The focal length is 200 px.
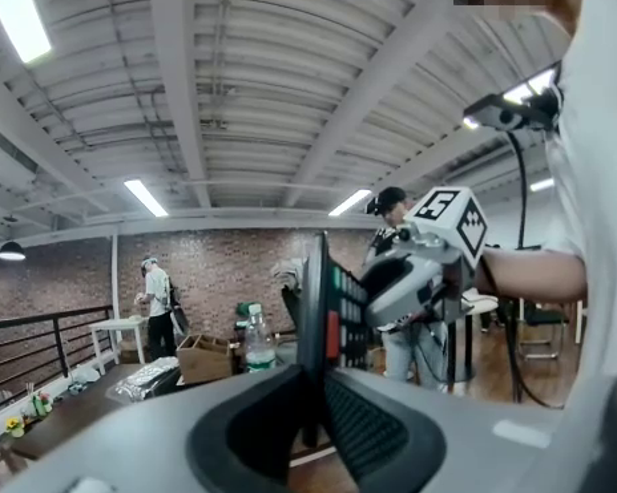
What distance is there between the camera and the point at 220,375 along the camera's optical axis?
1.716ft

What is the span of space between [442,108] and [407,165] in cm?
130.3

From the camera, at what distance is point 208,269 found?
3.67 m

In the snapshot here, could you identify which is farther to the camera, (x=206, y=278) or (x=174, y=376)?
(x=206, y=278)

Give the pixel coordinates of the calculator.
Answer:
[323, 322]

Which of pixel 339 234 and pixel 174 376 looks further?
pixel 339 234

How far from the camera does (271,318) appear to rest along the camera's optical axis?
3951 mm

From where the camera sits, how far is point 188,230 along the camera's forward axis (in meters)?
3.68

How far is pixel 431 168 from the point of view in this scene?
285.0 centimetres

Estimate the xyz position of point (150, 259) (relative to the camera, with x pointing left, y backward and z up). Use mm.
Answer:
(2123, -2292, -130)

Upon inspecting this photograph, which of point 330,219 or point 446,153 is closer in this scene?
point 446,153

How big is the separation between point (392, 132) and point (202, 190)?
282.3 centimetres

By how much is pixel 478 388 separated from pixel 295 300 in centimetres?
194.2

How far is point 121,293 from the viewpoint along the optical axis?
2.89 meters

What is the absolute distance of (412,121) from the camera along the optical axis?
225.5 centimetres

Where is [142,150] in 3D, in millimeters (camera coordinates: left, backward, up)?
(2093, -2046, 1289)

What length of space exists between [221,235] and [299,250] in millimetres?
1717

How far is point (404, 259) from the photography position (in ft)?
0.71
